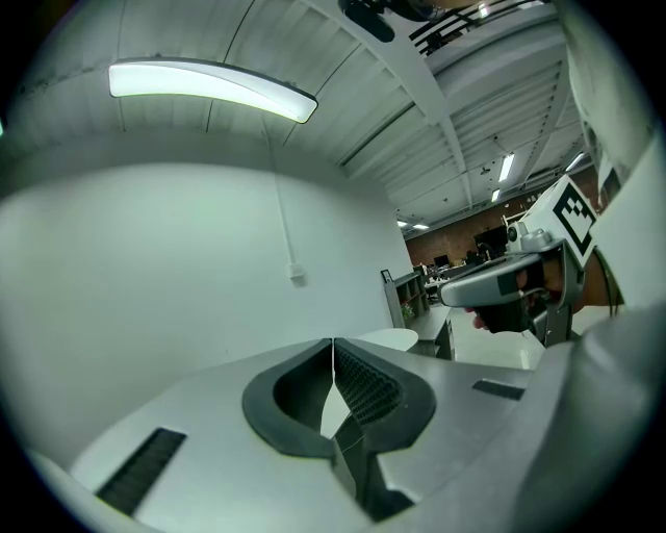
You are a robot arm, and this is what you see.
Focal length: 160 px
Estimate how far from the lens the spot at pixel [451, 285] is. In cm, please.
About 13.5cm.

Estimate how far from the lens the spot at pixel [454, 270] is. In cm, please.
About 359.6cm.

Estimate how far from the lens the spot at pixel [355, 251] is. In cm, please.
About 150.9cm.

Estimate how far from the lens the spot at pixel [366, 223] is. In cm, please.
About 177.4cm.

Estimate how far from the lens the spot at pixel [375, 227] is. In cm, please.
About 187.4cm.

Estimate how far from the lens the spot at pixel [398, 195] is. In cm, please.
About 298.6cm.

